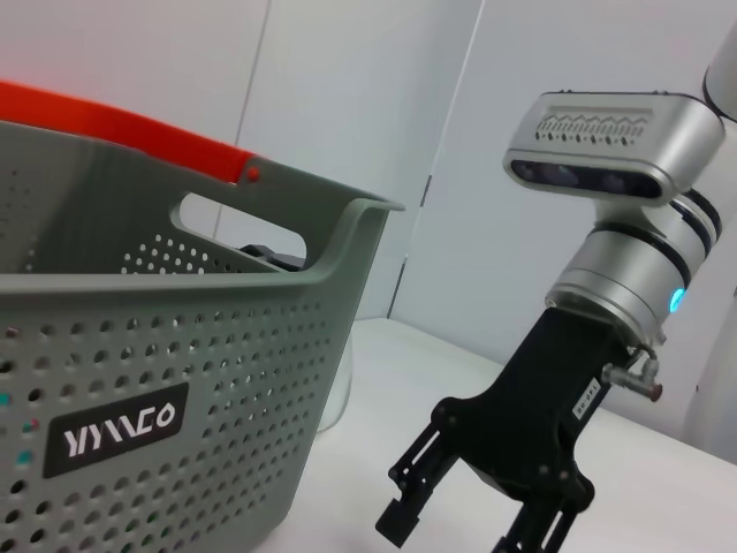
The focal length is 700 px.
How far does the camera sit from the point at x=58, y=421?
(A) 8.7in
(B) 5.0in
A

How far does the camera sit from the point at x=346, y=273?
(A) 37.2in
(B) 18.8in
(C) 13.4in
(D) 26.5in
C

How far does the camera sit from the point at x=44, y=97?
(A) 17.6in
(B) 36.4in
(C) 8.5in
A

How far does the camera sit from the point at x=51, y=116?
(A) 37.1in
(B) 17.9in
B

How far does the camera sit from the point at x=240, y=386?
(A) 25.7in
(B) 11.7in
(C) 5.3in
B

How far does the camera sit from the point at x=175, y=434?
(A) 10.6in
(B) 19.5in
A

